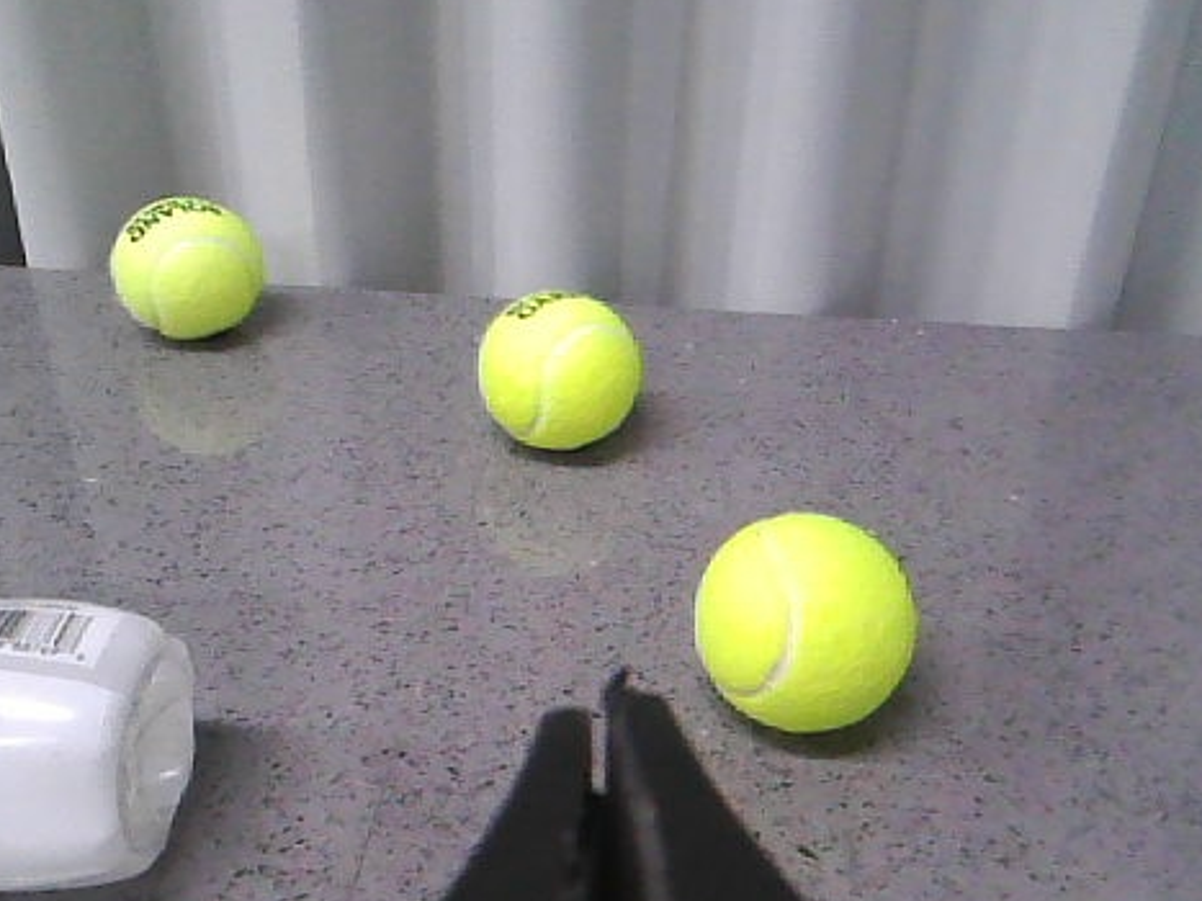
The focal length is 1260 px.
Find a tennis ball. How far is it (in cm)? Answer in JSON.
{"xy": [806, 613], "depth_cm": 36.6}
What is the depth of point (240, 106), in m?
0.647
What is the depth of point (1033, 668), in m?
0.428
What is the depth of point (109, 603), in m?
0.443
